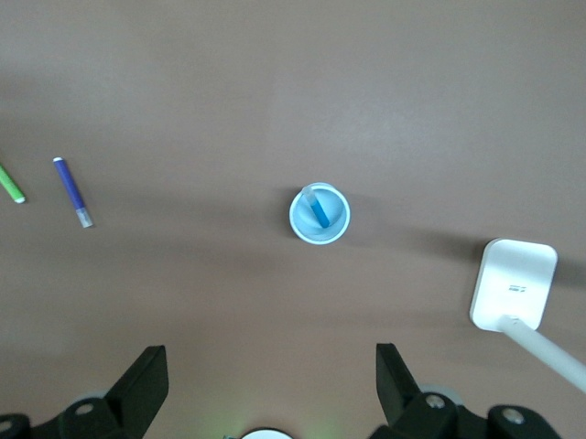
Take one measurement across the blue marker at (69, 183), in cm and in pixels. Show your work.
Real size ≈ 13.1 cm
Edges: (57, 157), (88, 226)
Size in pixels = √((88 − 57)² + (226 − 157)²) = 76 px
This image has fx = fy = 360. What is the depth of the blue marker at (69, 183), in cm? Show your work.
Distance from the camera = focal length × real size ÷ size in pixels = 360 × 13.1 ÷ 76 = 62.1 cm
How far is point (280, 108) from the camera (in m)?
0.595
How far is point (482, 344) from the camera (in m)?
0.647
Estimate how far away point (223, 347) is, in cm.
67.7
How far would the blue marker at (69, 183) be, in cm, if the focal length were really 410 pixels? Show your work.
Distance from the camera = focal length × real size ÷ size in pixels = 410 × 13.1 ÷ 76 = 70.7 cm
